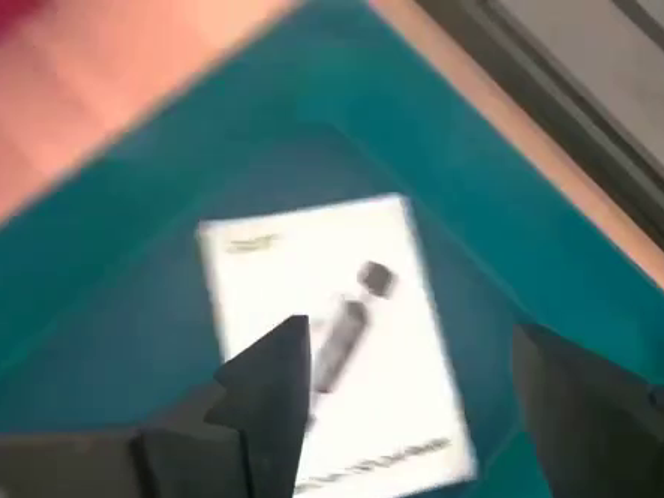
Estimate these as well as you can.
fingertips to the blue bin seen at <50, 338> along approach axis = 6.8 cm
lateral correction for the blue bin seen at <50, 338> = left
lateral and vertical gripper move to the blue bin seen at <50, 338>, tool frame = 13.3 cm left, 3.5 cm down
